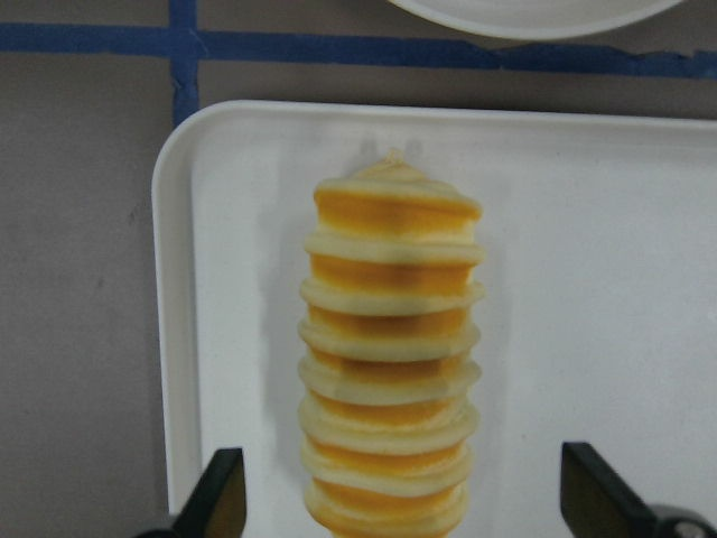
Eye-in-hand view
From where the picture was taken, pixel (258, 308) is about 21 centimeters away.
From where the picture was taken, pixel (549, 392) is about 22 centimeters away.
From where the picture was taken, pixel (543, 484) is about 23 centimeters away.
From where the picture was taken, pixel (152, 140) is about 20 centimeters away.
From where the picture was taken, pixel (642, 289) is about 21 centimeters away.
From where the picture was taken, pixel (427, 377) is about 18 centimeters away.
